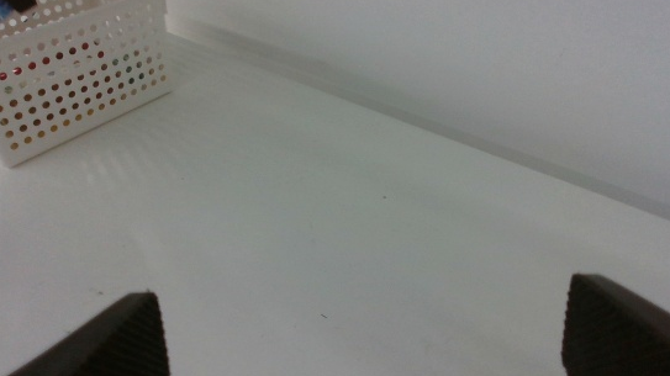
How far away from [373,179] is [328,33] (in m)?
0.264

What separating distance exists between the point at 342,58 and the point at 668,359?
73.0 cm

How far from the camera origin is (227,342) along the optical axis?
1.467 ft

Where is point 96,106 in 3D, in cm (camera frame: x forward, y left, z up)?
(68.5, 29.1, 9.9)

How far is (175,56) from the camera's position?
0.840 m

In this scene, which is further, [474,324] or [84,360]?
[474,324]

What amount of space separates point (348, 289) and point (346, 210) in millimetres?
106

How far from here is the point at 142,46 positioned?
70.5 cm

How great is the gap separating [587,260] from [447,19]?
31.7 centimetres

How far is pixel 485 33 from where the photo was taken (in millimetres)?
640

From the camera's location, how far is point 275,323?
46.1 centimetres

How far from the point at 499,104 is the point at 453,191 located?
14.5 cm

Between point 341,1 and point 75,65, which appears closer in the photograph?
point 75,65

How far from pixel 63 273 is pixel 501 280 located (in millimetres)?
394

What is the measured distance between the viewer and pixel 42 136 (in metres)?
0.641

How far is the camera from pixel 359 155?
65.0 centimetres

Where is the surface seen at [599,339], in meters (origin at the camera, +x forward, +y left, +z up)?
(0.101, -0.048, -0.028)

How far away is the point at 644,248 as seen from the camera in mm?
542

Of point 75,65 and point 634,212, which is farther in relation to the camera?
point 75,65

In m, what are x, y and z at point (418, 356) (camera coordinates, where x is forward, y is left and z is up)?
(0.439, -0.066, -0.133)

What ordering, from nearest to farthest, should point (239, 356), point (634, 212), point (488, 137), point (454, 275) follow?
point (239, 356) < point (454, 275) < point (634, 212) < point (488, 137)

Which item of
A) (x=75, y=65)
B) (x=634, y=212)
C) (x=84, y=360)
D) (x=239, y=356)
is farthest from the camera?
(x=75, y=65)

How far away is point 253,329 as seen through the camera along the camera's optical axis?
456 millimetres
